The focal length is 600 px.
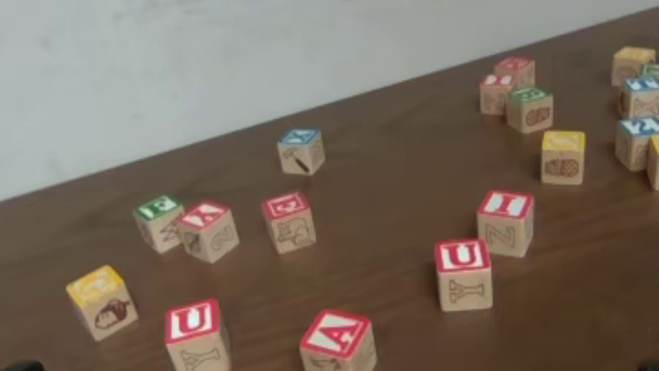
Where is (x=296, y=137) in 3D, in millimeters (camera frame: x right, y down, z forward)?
(-28, -41, 511)

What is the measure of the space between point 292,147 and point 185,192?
10.4 cm

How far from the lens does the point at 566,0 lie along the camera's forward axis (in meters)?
0.693

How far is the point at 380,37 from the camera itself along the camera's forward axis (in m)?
0.626

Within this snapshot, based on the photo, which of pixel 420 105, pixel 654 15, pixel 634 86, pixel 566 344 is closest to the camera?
pixel 566 344

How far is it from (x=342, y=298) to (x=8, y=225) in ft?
1.082

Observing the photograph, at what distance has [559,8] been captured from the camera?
2.274 ft

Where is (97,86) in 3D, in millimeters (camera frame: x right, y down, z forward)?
(-213, -91, 545)

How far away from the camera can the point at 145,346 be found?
36.4 centimetres

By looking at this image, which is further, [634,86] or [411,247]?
[634,86]

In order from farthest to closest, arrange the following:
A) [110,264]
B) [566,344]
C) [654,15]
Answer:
[654,15], [110,264], [566,344]

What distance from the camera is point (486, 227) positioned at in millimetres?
381

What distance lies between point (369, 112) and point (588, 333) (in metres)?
0.345

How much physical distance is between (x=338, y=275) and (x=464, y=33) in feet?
1.251

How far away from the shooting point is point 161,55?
0.554 m

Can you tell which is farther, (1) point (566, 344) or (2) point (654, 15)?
(2) point (654, 15)

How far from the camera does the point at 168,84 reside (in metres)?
0.568

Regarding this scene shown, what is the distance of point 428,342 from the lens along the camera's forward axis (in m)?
0.331

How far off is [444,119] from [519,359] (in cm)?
30.4

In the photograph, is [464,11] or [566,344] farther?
[464,11]

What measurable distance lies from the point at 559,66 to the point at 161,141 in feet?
1.407

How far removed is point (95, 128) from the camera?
56.1cm

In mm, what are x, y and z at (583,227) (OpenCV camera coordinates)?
(171, 28, 398)
